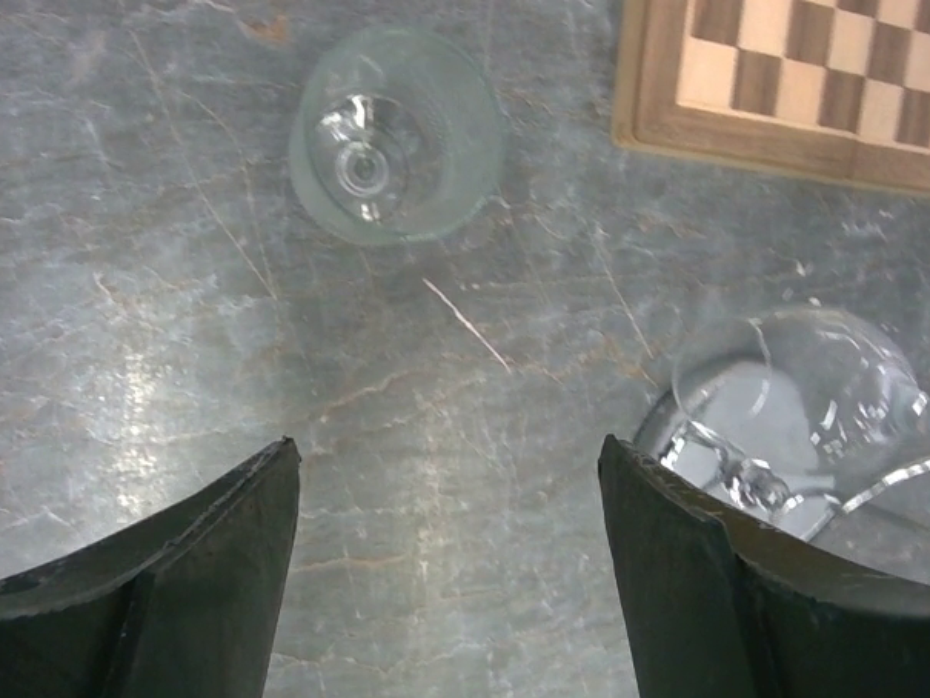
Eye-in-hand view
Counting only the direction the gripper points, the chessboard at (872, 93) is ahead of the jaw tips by 28 cm.
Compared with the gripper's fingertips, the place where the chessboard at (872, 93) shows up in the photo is higher.
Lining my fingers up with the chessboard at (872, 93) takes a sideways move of 24 cm right.
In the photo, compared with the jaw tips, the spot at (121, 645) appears lower.
